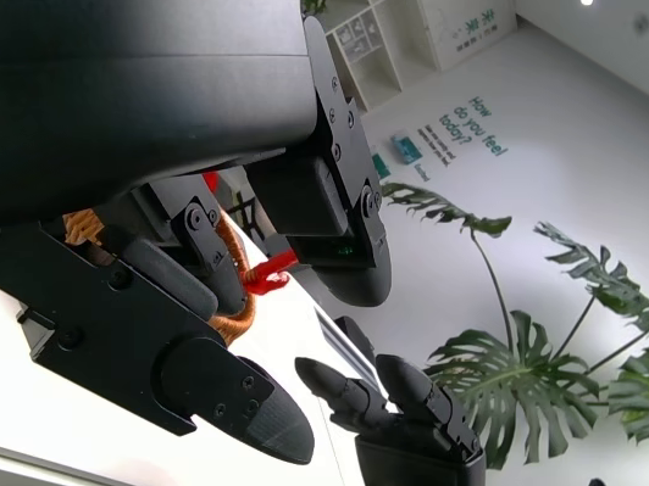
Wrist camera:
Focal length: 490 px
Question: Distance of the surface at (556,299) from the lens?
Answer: 245cm

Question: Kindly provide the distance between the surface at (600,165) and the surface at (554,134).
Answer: 33cm

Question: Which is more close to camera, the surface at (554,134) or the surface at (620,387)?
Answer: The surface at (620,387)

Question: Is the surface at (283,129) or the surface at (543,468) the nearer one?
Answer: The surface at (283,129)

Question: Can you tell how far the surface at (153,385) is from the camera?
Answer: 10cm

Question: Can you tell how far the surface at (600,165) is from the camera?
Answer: 271cm

